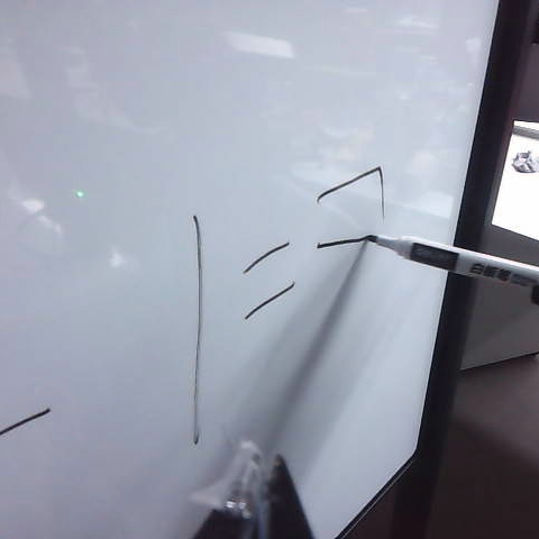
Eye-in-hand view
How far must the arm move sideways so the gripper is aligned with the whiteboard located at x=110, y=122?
6.2 centimetres left, more or less.

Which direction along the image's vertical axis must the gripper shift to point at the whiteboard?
The answer is up.

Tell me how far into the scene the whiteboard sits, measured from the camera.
About 17.7 centimetres from the camera.

